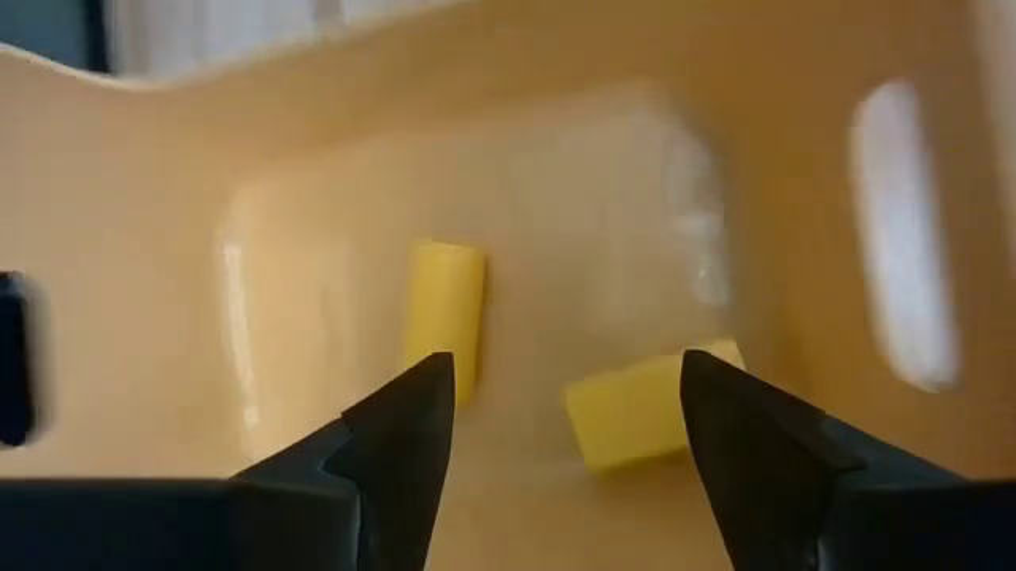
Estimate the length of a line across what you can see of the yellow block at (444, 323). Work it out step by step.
Actual span ≈ 3.0 cm
Opposite edges: (407, 320), (480, 326)
Span in pixels = √((480 - 407)² + (326 - 320)²) = 73 px
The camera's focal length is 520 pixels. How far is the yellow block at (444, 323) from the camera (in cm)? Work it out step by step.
Depth = focal length × actual span / span in pixels = 520 × 3.0 / 73 = 21.4 cm
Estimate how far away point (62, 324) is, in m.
0.193
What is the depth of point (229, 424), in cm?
24.7
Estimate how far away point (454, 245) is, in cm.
22.1
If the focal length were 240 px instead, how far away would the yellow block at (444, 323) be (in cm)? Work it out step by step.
Depth = focal length × actual span / span in pixels = 240 × 3.0 / 73 = 9.9 cm
